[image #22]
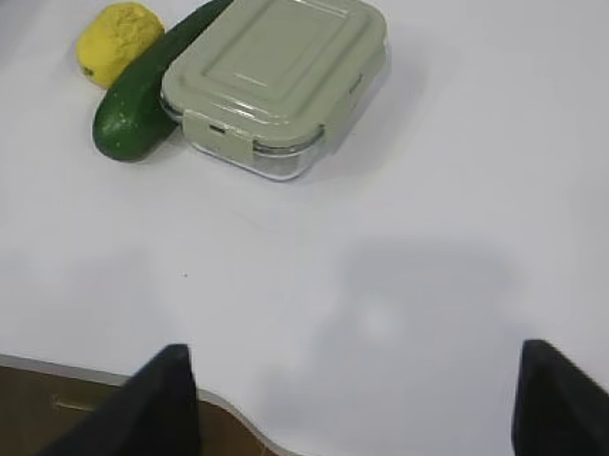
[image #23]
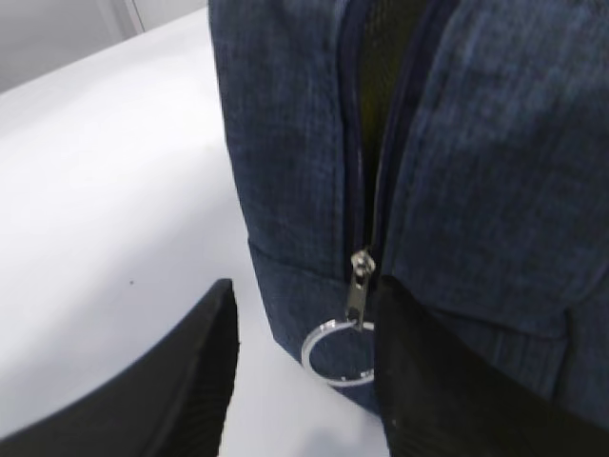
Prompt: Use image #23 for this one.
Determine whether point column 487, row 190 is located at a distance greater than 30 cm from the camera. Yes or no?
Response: no

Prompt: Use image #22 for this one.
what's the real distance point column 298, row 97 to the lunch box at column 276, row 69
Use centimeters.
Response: 2.8

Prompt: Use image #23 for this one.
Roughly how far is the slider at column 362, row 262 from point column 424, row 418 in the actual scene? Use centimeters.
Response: 6.4

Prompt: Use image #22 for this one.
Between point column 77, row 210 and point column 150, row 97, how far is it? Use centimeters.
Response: 8.1

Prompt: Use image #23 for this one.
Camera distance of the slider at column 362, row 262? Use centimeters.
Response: 13.9

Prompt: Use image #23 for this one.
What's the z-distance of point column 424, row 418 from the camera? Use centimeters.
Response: 7.8

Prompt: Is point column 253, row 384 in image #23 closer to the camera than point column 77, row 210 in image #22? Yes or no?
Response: yes

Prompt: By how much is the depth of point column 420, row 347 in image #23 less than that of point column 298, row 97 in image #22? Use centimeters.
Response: 31.5

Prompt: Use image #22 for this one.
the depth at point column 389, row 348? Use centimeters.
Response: 37.0

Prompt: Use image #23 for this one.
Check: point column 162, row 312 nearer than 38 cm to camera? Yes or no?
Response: yes

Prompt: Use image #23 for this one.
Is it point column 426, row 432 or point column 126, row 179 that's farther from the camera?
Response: point column 126, row 179

